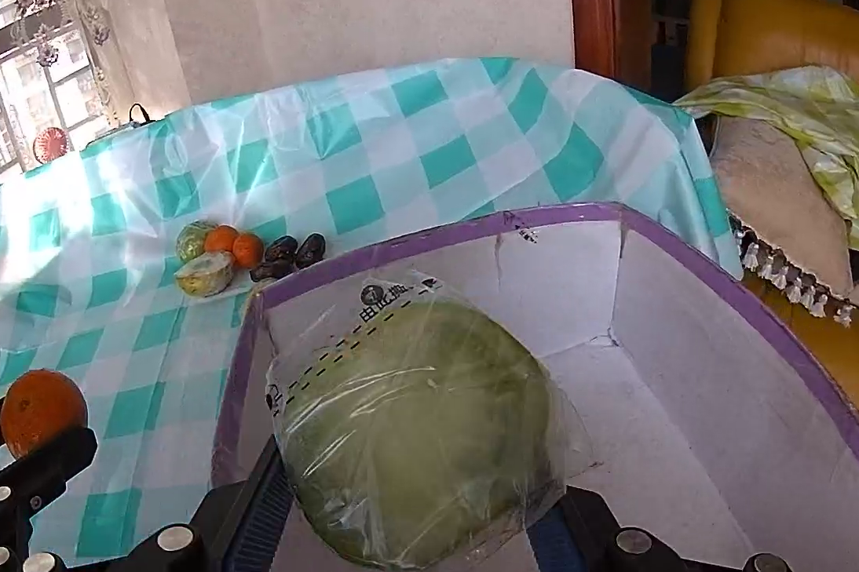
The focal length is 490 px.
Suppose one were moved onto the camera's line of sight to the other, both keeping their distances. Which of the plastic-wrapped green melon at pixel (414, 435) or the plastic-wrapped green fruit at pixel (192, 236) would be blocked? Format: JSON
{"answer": "the plastic-wrapped green fruit"}

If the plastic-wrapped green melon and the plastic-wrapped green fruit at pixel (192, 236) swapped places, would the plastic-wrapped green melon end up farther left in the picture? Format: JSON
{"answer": "yes"}

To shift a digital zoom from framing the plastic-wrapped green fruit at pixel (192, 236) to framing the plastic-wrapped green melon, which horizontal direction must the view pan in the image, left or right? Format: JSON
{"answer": "right"}

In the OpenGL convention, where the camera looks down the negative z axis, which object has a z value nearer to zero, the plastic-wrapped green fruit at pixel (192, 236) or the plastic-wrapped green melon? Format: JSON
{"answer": "the plastic-wrapped green melon"}

